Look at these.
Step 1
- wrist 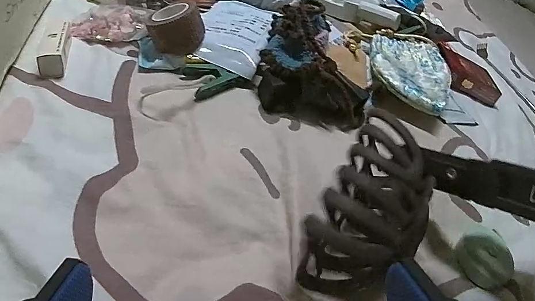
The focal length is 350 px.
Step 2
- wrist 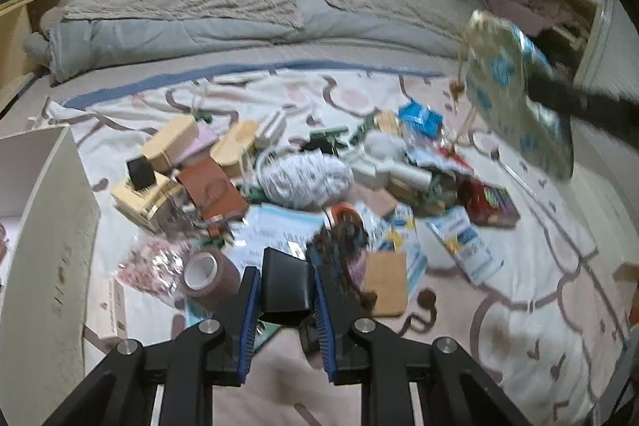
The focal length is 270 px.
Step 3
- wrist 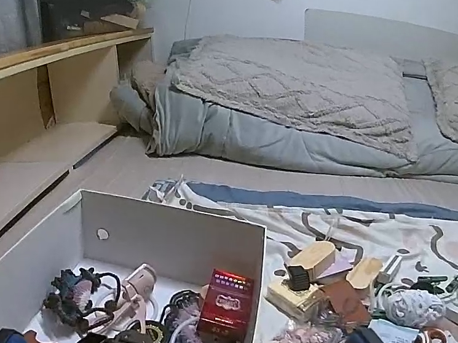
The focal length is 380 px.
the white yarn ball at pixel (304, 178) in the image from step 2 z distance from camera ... 24 centimetres
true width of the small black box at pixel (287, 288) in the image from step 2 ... 2 centimetres
